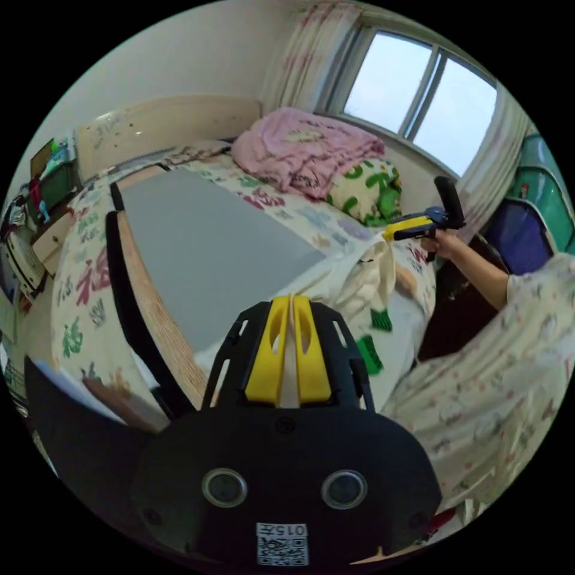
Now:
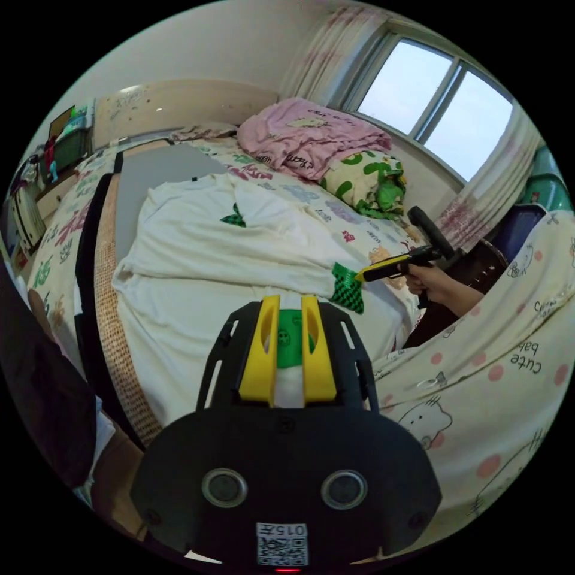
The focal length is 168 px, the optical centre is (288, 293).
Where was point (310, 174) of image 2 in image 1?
[316, 192]
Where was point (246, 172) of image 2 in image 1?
[259, 199]
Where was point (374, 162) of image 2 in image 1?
[374, 174]
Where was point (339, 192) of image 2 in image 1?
[346, 207]
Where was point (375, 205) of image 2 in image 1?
[377, 213]
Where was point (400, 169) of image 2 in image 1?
[396, 174]
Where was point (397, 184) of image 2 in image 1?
[394, 187]
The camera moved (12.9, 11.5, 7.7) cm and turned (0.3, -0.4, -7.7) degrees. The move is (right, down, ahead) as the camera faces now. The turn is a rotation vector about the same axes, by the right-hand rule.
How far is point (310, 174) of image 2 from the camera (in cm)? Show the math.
Same point in image 1: (316, 192)
Lens distortion: too large to triangulate
Depth ≈ 82.9 cm
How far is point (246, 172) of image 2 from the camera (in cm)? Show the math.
Same point in image 1: (259, 199)
Lens distortion: too large to triangulate
Depth ≈ 68.7 cm
